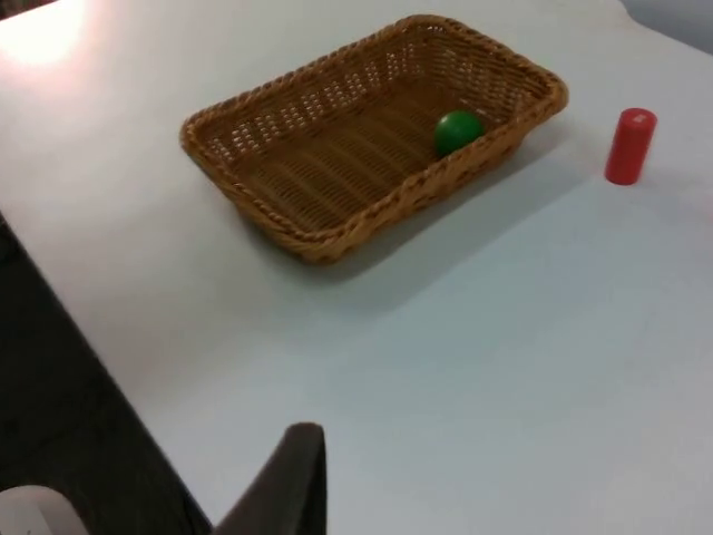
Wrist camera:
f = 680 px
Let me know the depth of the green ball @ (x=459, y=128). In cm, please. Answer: 57.1
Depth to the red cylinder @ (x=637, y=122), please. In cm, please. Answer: 55.0
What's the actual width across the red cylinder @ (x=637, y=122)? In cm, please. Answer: 2.7
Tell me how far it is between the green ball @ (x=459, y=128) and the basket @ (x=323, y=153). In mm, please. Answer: 124
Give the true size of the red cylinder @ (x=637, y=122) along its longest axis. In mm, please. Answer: 65
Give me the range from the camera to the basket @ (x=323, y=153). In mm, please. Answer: 615
